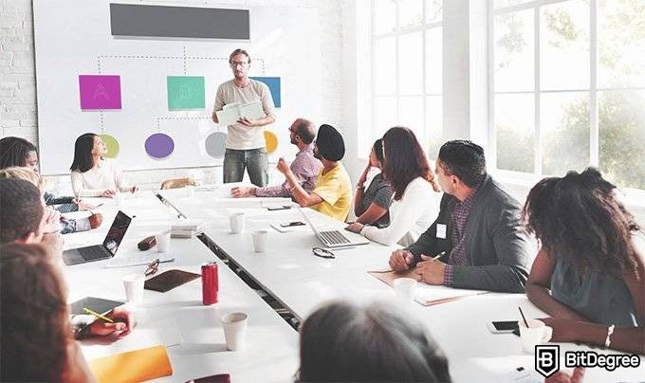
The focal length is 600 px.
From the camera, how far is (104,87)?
239 inches

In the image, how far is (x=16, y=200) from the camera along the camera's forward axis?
70.9 inches

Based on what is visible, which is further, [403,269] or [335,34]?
[335,34]

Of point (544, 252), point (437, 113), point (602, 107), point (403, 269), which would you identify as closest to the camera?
point (544, 252)

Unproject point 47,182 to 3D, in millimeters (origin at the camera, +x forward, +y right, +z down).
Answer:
(5355, -2470, -81)

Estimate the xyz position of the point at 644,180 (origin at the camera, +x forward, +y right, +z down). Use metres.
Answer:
(3.72, 2.01, -0.07)

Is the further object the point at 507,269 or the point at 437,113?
the point at 437,113

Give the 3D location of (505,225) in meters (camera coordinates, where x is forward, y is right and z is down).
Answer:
(2.39, 0.73, 0.14)

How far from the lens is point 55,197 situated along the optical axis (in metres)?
4.41

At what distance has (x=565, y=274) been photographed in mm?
2020

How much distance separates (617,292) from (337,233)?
1509 mm

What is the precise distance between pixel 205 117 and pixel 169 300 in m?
4.55

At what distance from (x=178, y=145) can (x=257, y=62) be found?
1291mm

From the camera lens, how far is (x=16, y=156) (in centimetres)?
372

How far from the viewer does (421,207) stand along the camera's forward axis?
122 inches

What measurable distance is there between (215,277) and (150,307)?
0.25 metres

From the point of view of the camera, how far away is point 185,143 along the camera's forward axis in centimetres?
647

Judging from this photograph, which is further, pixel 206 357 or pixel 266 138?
pixel 266 138

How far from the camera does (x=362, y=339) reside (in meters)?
0.78

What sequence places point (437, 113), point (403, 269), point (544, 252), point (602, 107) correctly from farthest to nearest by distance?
point (437, 113) → point (602, 107) → point (403, 269) → point (544, 252)

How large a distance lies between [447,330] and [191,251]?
1.52m

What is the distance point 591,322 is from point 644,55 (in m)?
2.47

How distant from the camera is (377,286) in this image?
2297 mm
